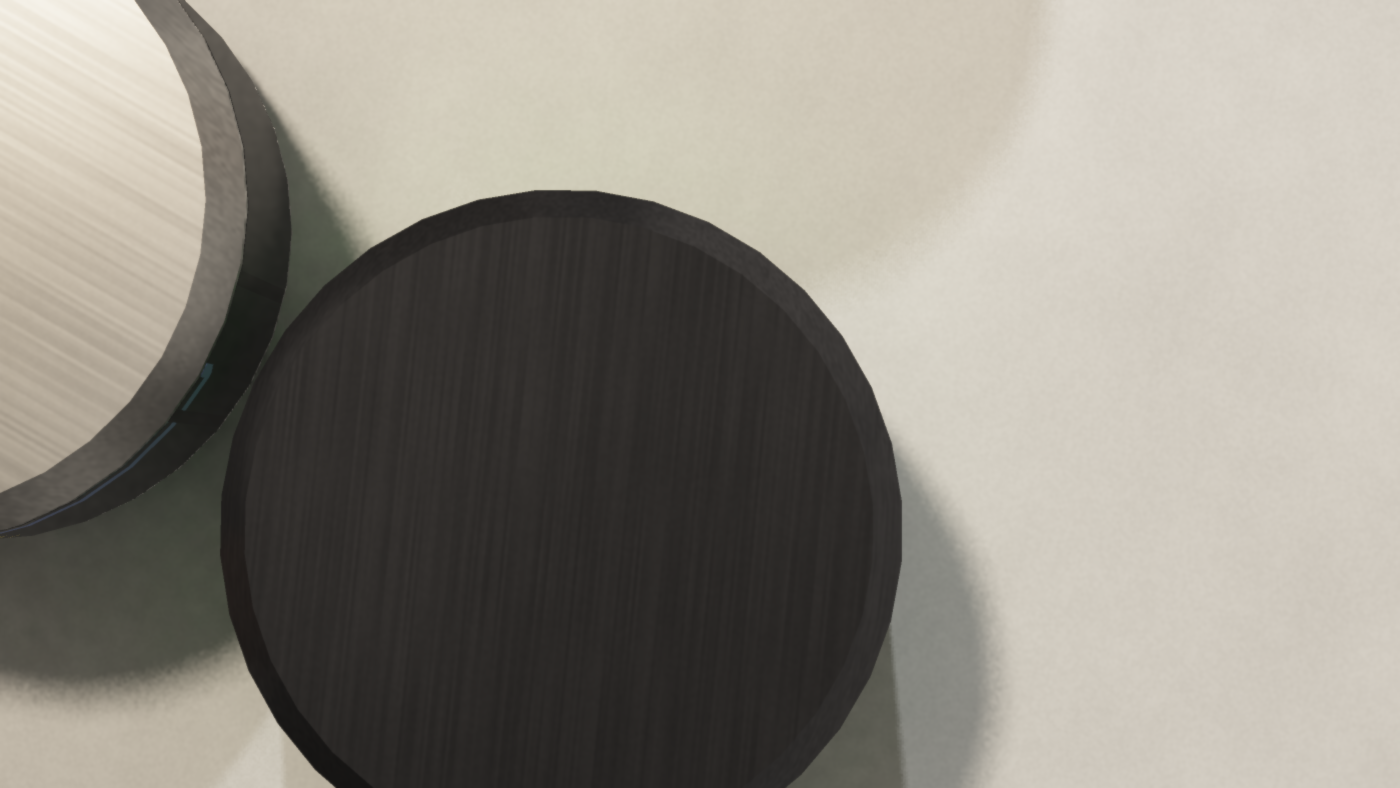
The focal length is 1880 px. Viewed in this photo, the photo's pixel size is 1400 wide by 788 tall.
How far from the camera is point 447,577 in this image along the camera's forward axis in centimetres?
22.9

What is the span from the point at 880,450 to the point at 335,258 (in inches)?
3.36

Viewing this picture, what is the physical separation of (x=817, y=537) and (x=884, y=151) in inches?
2.57

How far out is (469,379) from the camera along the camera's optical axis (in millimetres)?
230

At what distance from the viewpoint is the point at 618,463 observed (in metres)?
0.230

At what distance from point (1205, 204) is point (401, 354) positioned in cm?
11.6

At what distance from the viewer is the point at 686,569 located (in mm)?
229

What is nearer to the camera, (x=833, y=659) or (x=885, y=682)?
(x=833, y=659)

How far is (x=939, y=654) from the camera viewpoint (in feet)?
0.865

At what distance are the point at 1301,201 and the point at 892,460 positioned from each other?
0.257ft

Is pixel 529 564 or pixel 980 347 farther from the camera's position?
pixel 980 347

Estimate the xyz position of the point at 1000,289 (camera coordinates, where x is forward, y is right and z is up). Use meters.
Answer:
(0.266, 0.043, 0.015)

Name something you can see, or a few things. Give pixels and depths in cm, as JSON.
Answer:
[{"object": "can", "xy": [561, 508], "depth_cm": 23.0}]

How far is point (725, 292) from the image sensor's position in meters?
0.231

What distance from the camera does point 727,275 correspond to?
0.758 ft

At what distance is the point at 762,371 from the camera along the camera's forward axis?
230 millimetres

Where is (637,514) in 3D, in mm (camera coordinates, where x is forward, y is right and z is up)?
(230, -8, -15)

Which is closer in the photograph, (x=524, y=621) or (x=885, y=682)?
(x=524, y=621)
